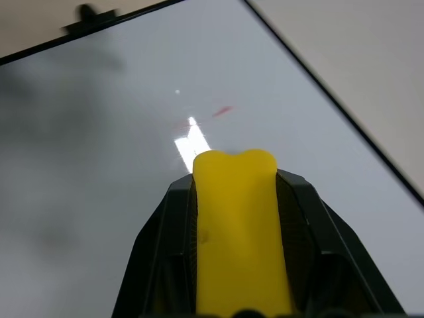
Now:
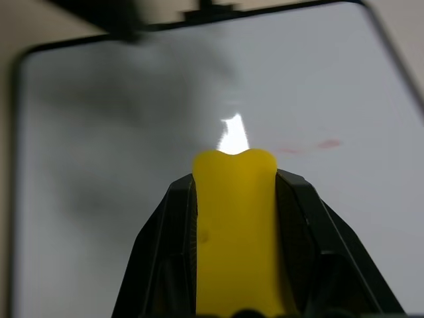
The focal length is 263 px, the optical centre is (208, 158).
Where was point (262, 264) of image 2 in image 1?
moved
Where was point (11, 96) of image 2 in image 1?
out of view
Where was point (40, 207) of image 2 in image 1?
out of view
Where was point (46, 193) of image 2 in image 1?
out of view
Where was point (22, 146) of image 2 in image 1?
out of view
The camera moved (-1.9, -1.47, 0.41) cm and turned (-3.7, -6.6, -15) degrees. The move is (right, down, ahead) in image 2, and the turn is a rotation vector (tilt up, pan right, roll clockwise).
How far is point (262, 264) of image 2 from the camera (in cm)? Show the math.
In image 1: it moved, so can't triangulate
Estimated depth ≈ 7.8 cm
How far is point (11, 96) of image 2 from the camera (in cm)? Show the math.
In image 1: out of view, so can't triangulate
Estimated depth ≈ 14.7 cm
